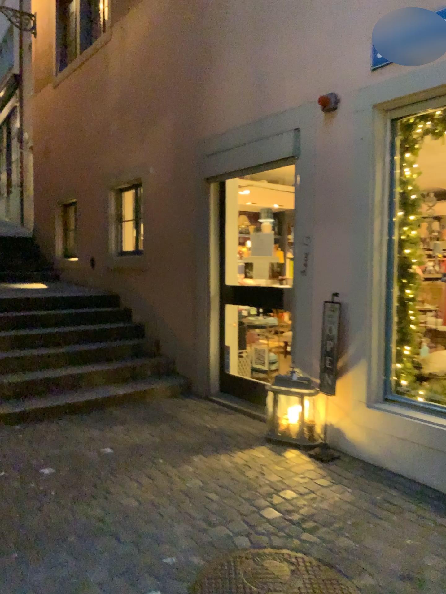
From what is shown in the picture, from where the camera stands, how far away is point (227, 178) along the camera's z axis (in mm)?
4504

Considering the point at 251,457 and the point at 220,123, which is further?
the point at 220,123

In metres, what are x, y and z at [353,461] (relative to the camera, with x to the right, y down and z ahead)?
(0.90, 1.18, 3.41)

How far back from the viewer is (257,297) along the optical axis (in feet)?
14.8

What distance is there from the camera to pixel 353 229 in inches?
137

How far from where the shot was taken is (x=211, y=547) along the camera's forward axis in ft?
7.62

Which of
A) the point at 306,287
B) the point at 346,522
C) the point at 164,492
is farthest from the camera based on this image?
the point at 306,287

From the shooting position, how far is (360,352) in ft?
11.5

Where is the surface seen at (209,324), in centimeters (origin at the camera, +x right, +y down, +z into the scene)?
(-13, 34, 485)

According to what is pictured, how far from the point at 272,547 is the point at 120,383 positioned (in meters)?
2.80

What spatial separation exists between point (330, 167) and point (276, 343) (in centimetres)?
159

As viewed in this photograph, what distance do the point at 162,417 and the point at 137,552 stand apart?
6.49 feet

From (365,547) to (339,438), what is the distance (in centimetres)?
125

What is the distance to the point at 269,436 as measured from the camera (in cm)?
379

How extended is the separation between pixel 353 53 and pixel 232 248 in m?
1.94

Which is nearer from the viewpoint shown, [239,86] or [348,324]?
[348,324]

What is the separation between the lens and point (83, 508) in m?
2.64

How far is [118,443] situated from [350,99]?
2.95 meters

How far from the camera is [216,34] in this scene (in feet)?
15.3

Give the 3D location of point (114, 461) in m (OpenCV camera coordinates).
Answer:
(-0.71, 1.13, 3.28)

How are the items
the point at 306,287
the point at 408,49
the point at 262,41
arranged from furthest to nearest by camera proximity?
the point at 262,41, the point at 306,287, the point at 408,49

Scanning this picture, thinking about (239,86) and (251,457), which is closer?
(251,457)

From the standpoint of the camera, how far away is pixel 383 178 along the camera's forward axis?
336cm
